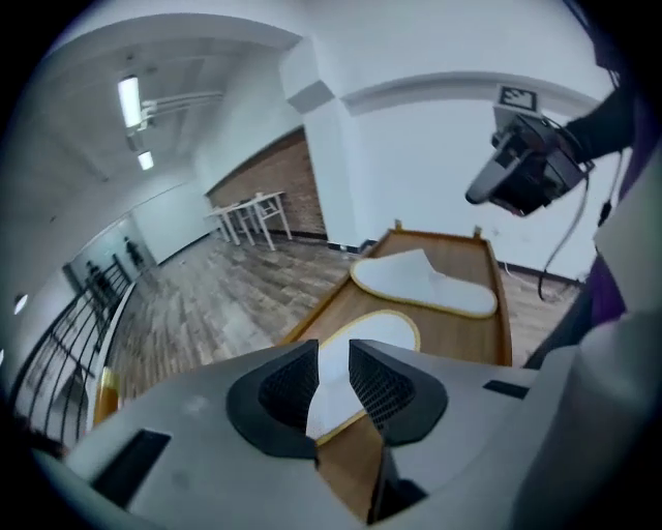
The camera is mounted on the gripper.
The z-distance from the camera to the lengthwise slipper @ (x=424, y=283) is 26 centimetres.
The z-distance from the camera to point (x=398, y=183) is 123 centimetres.
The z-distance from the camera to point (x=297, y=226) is 238 centimetres.
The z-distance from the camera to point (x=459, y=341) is 16 centimetres.
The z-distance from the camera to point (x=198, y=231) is 395 centimetres.
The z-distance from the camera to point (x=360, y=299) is 28 centimetres.
